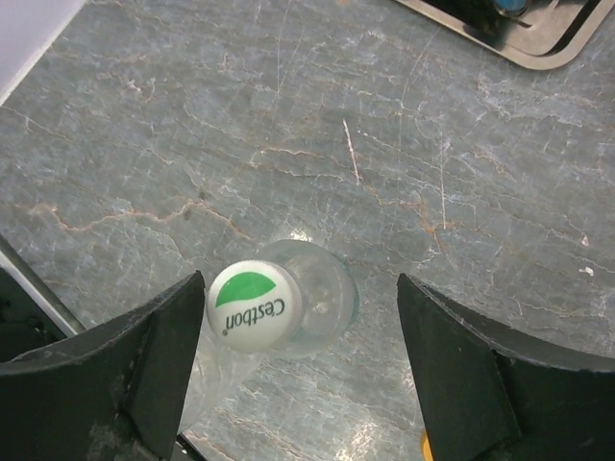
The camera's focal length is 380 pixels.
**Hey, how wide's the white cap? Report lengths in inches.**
1.3 inches.

